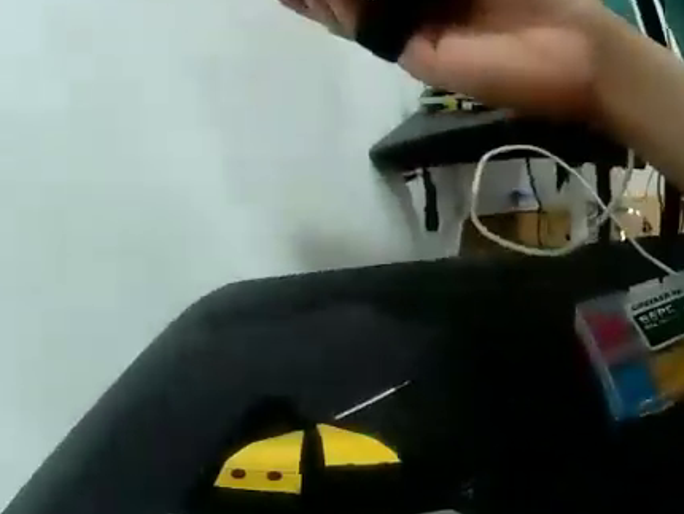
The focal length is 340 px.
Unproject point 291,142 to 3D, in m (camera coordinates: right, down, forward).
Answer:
(-0.090, -0.216, 0.604)

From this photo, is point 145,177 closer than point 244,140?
Yes

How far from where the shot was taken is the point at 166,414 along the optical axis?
0.630 feet

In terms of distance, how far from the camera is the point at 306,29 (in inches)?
26.32

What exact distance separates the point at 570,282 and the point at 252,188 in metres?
0.455

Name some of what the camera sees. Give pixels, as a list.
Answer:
- small clear box (659,342)
- white cable (551,196)

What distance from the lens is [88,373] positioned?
0.857 feet

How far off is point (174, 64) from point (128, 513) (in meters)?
0.506

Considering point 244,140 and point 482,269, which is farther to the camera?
point 244,140

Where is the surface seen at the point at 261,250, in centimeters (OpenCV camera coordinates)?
(-12.6, -1.1, 52.0)

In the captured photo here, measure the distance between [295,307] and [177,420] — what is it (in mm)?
123

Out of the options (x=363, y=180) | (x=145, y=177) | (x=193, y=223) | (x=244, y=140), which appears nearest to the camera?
(x=145, y=177)

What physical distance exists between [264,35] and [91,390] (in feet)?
2.143

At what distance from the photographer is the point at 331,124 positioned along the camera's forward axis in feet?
2.411

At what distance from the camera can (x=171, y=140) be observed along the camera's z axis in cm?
37.9

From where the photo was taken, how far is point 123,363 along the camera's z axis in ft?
0.987

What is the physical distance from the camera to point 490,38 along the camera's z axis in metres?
0.103

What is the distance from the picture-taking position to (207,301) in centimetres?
35.7
